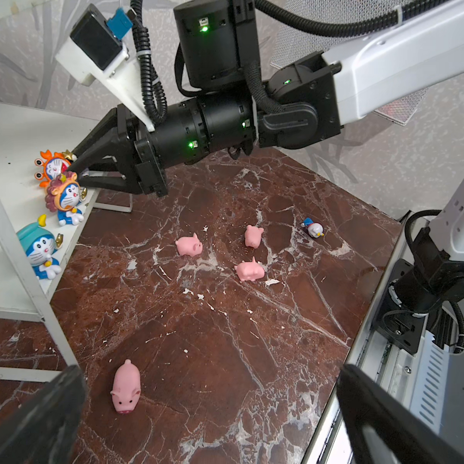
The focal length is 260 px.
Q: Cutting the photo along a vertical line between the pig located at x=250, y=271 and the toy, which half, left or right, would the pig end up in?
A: Right
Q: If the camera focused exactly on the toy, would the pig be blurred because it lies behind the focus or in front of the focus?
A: Behind the focus
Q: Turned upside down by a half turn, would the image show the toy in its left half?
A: No
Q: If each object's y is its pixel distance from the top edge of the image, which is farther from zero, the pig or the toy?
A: The toy
